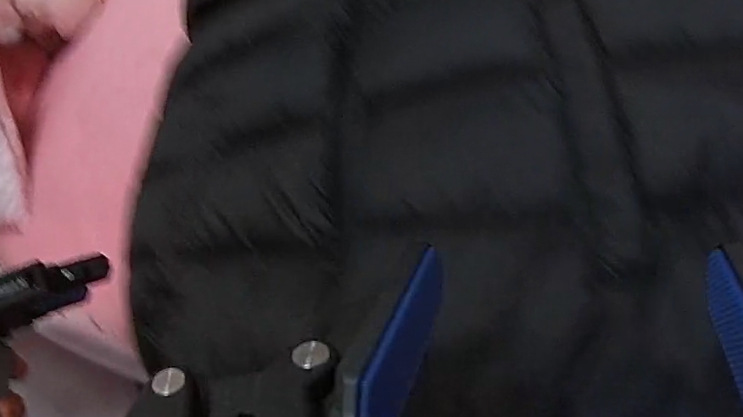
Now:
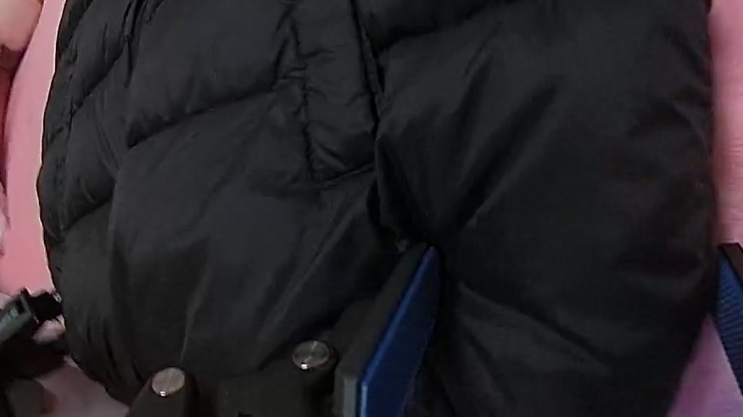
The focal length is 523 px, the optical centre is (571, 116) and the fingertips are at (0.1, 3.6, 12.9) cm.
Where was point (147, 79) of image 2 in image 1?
[397, 176]
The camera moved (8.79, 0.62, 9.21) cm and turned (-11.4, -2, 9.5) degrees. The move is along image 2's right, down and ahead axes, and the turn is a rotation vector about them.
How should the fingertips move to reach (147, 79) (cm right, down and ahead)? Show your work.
In image 1: (397, 176)
Lens distortion: too large to triangulate
Depth by eye ≈ 15.5 cm
Right of the camera ≈ -16.7 cm
Down from the camera ≈ -1.5 cm
From the fingertips = (right, down, depth) - fingertips = (-16.7, -1.5, 15.5) - (0.1, 3.6, 12.9) = (-16.8, -5.1, 2.6) cm
Between the fingers? no
